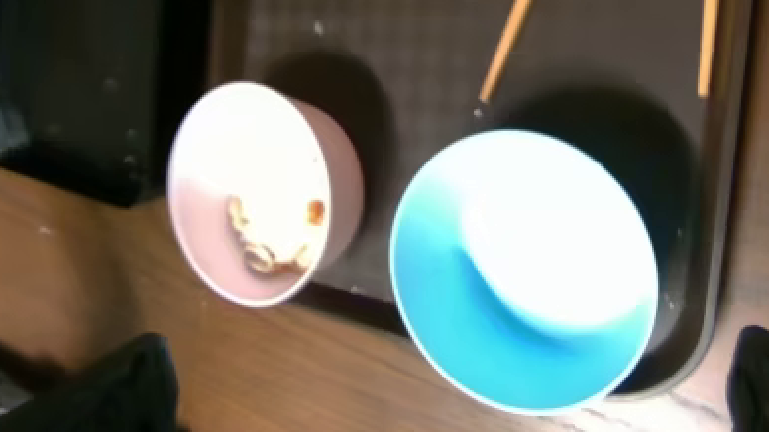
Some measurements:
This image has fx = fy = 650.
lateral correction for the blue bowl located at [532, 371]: right
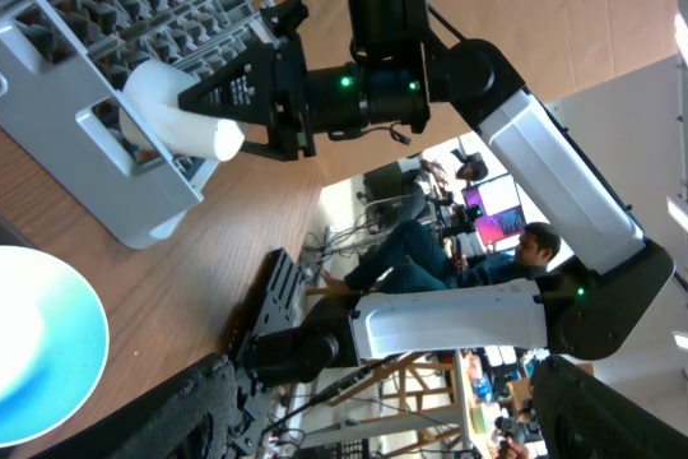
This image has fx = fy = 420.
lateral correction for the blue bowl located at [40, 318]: left
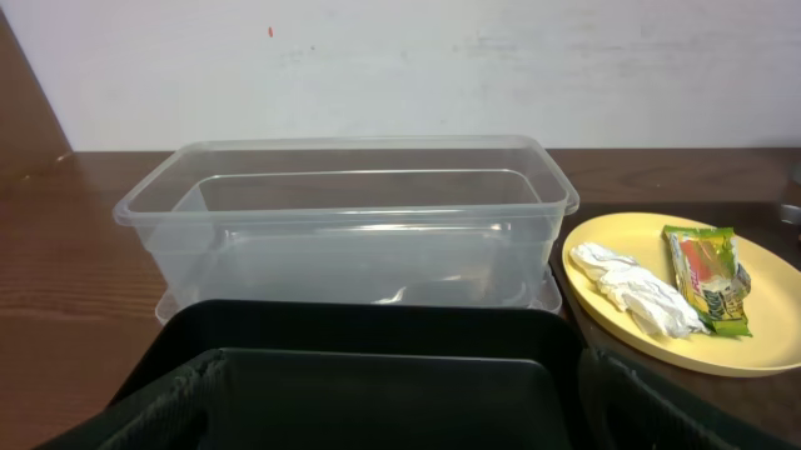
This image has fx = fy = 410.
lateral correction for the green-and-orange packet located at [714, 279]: right
